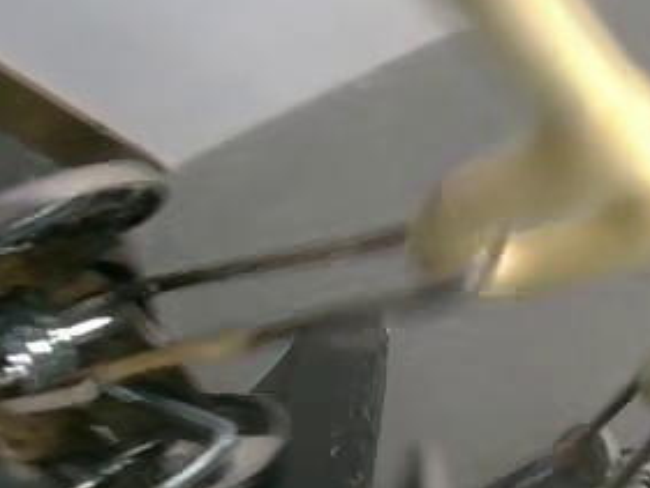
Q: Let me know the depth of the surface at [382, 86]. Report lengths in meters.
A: approximately 0.836 m
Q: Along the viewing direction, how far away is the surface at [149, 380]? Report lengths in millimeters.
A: approximately 72 mm
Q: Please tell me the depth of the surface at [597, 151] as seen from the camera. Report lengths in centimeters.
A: approximately 7.3 cm
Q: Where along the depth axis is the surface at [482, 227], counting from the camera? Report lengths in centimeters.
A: approximately 8.4 cm
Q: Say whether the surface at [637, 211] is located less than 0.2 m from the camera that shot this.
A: yes
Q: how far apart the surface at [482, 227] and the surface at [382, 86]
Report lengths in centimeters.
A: approximately 76.5 cm
